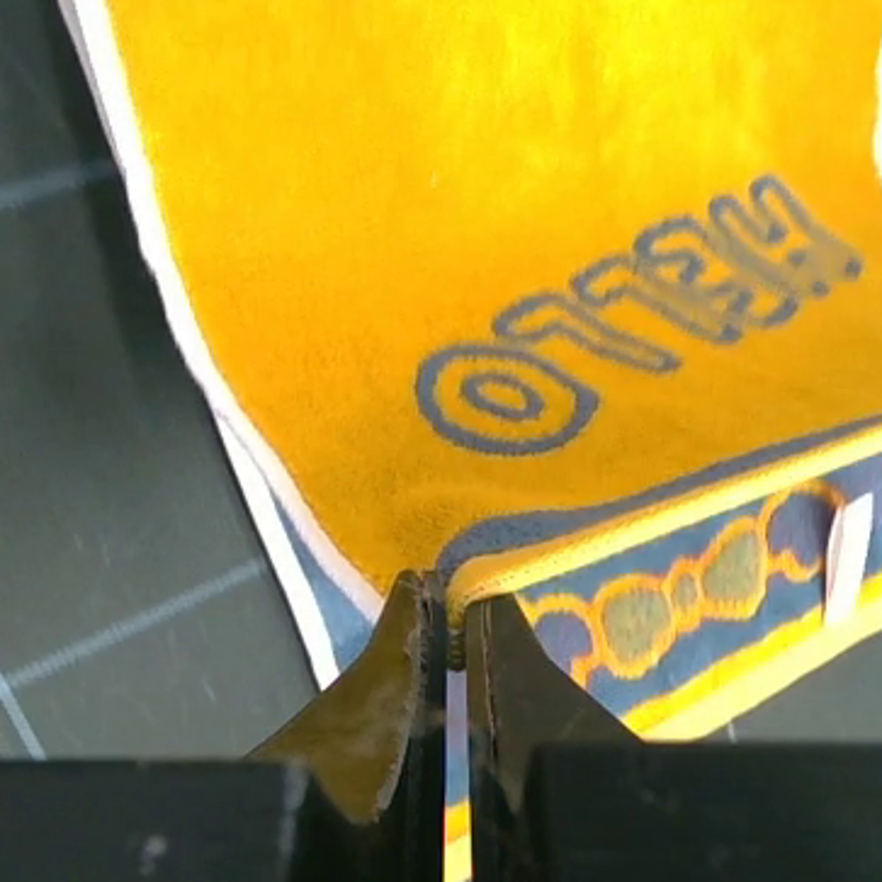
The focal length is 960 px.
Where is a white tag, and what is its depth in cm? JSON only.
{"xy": [851, 523], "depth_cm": 36.1}
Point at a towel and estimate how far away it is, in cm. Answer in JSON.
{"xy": [564, 295], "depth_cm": 26.2}
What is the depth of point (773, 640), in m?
0.359
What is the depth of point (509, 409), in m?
0.225
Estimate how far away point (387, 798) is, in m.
0.066
